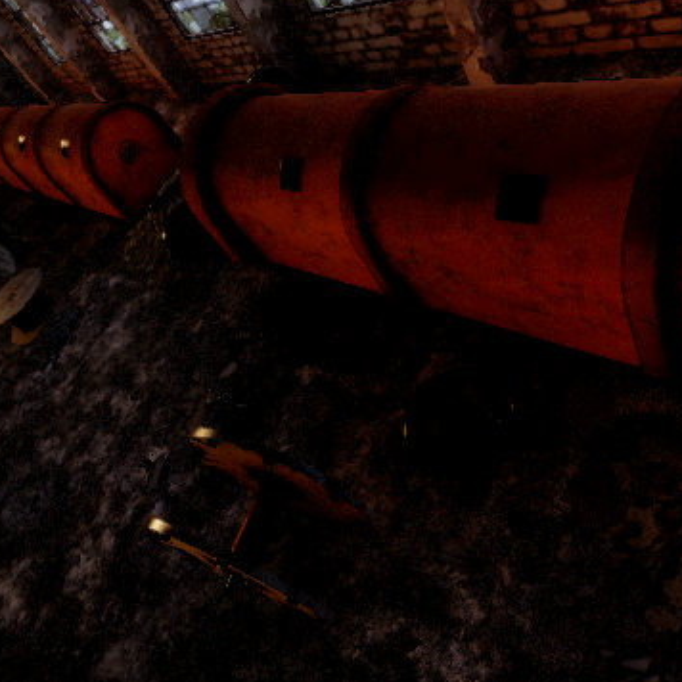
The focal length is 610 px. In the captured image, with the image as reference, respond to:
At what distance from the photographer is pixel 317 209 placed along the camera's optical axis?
292 inches

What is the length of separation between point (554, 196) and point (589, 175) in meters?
0.29

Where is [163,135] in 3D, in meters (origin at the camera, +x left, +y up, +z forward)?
(3.94, 4.55, 12.87)

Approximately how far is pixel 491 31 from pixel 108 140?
7547mm

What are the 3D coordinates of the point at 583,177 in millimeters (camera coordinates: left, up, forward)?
(-1857, 1311, 5225)

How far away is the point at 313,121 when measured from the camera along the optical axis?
7410 millimetres

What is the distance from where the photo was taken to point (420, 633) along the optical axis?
576 cm

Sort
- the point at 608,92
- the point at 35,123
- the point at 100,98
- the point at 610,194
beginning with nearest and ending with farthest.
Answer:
the point at 610,194, the point at 608,92, the point at 35,123, the point at 100,98

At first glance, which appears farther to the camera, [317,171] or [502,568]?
[317,171]

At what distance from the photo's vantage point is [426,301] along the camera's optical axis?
765cm

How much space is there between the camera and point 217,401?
819 centimetres

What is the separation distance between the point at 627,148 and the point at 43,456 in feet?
29.7

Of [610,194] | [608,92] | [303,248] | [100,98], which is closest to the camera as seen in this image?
[610,194]

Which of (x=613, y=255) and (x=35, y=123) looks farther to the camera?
(x=35, y=123)

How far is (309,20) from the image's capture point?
11.4 meters

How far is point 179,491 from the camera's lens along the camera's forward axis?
786cm

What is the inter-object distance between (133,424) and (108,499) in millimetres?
1184

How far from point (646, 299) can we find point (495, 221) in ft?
4.42

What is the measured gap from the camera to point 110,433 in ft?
29.9

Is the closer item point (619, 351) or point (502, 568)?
point (502, 568)

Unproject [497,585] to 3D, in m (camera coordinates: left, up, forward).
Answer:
(-1.28, -2.10, 5.73)

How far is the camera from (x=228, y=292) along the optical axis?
992cm

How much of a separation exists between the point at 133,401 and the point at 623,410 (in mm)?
6611
